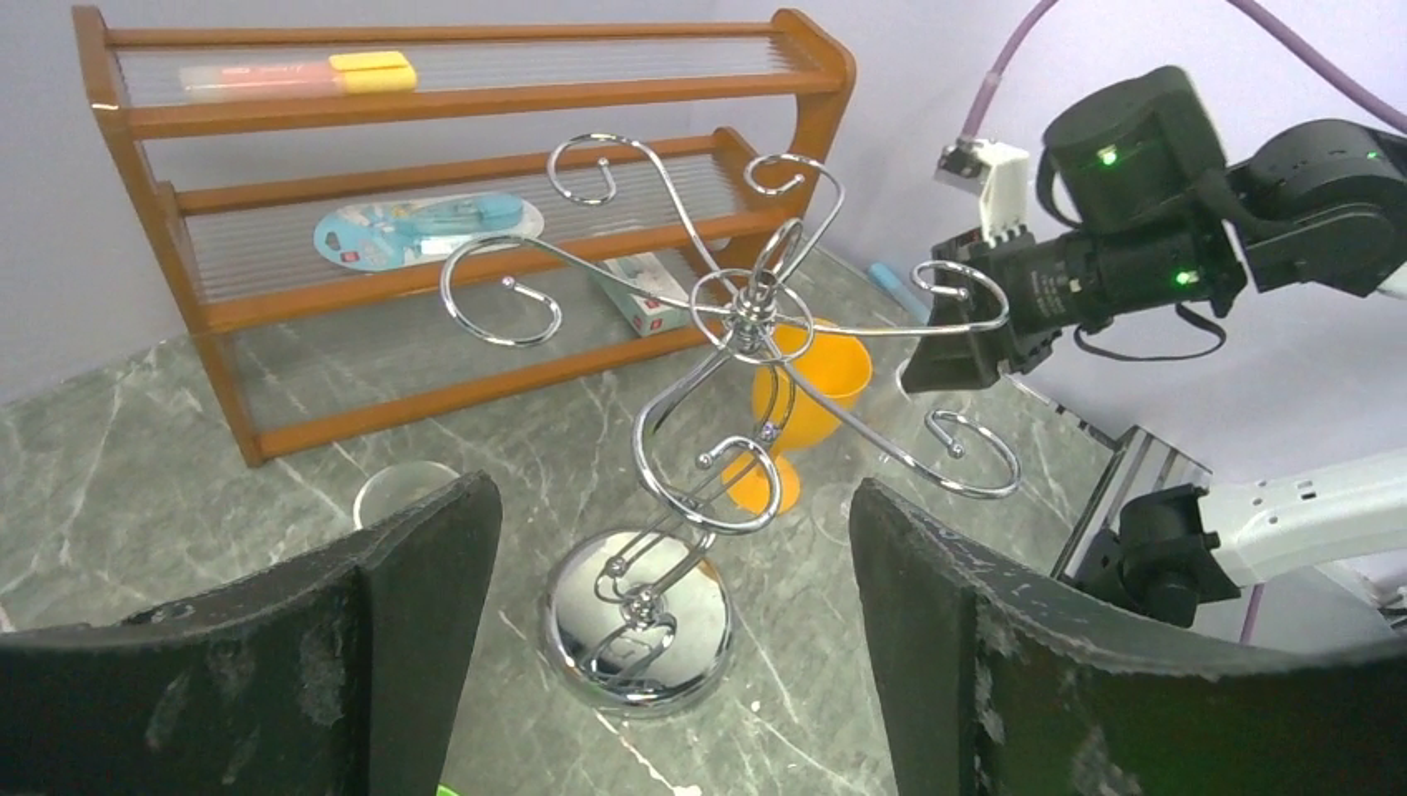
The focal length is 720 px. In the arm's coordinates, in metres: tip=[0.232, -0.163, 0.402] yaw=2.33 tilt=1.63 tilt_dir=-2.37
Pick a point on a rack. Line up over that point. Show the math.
Rack: pixel (664, 665)
Spot straight below the gripper: below the image
Gap right in the image ≈ 0.061 m
Gap up in the image ≈ 0.115 m
Image right, in the arm's axes = (cos(yaw), sin(yaw)) = (cos(2.33), sin(2.33)) = (-0.688, 0.725)
Image up, in the arm's axes = (-sin(yaw), cos(yaw)) = (-0.725, -0.688)
Move = gap right · image right + gap up · image up = 0.061 · (-0.688, 0.725) + 0.115 · (-0.725, -0.688) = (-0.125, -0.035) m
Goal = tip + move = (0.232, -0.163) + (-0.125, -0.035) = (0.107, -0.198) m
Length of the move = √((-0.125)² + (-0.035)²) = 0.130 m
Already lined up (within 0.02 m)? 0.130 ≥ 0.02, so no
